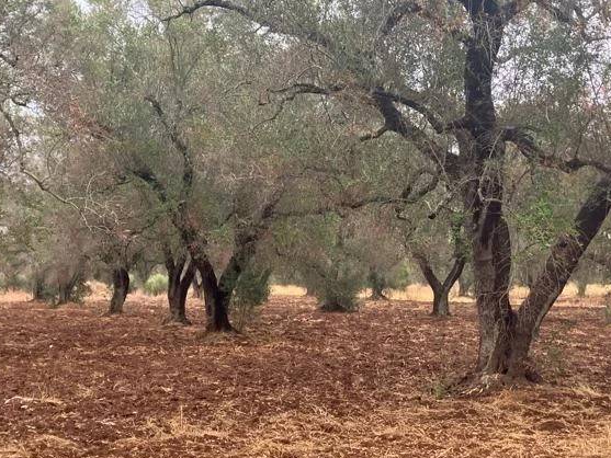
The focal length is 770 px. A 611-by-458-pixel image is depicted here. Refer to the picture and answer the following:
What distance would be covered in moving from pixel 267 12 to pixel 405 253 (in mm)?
6031

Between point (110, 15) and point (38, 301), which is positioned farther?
point (38, 301)

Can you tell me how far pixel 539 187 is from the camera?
10339mm

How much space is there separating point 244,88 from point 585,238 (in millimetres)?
5976

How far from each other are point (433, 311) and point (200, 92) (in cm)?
1746

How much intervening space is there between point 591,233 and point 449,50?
3.39 meters

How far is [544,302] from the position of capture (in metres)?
11.2

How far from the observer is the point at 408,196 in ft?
38.7

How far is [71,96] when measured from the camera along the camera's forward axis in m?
9.30

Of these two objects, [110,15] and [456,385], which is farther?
[110,15]

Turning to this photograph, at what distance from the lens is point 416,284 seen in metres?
66.6

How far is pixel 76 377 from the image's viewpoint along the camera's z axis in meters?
13.5

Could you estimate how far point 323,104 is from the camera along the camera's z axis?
1202cm

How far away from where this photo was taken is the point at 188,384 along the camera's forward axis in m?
12.7

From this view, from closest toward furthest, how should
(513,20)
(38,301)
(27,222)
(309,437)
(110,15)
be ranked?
(309,437)
(513,20)
(27,222)
(110,15)
(38,301)

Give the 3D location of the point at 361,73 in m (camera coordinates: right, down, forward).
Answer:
(0.74, -2.04, 10.19)

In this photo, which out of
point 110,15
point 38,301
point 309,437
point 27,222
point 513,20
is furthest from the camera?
point 38,301

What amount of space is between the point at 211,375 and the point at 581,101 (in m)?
7.80

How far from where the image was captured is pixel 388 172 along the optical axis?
40.1 feet

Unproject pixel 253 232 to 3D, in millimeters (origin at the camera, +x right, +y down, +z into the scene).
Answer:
(-1256, 103, 18801)

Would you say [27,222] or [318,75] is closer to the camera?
[318,75]

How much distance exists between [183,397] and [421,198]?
4.60m

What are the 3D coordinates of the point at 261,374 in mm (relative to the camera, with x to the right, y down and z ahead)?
(-802, 2675, 13985)
